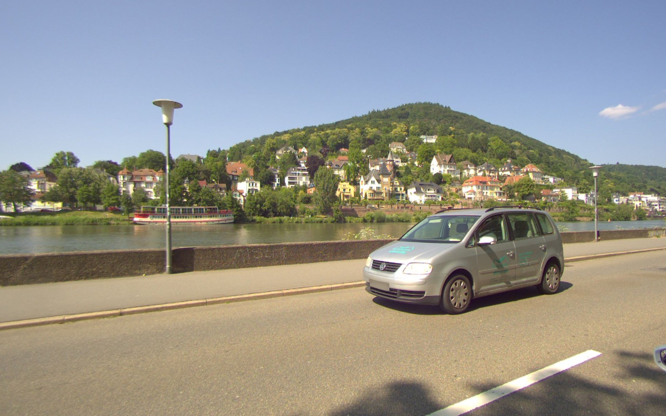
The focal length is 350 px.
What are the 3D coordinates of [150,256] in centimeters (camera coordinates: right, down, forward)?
(-431, 111, 818)

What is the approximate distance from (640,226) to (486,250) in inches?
970

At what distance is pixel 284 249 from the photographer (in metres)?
9.94

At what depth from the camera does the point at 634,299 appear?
6.04m

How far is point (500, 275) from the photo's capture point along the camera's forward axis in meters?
5.90

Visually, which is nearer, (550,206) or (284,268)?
(550,206)

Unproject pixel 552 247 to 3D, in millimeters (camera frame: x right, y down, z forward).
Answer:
(4313, 744, 6814)

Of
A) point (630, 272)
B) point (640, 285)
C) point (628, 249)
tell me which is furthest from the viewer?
point (628, 249)

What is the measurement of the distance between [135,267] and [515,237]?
801 cm

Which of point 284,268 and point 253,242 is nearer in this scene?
point 284,268

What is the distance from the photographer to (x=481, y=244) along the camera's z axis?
5.78 m

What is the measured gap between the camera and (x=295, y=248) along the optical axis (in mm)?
10124

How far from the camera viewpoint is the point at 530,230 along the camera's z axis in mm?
6598

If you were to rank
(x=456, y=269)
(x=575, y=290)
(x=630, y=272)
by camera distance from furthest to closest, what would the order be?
(x=630, y=272) > (x=575, y=290) > (x=456, y=269)

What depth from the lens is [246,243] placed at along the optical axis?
9.41 meters

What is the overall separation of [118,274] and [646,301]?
10322 millimetres

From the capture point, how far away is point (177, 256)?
335 inches

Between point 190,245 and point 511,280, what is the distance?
7.31 metres

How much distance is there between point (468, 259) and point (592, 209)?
1822 cm

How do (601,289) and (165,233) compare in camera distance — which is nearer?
(601,289)

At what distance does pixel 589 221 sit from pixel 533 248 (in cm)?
1654

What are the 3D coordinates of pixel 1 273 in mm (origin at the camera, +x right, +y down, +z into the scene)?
(-6527, 1250, 6837)

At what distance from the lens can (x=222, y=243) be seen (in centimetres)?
938
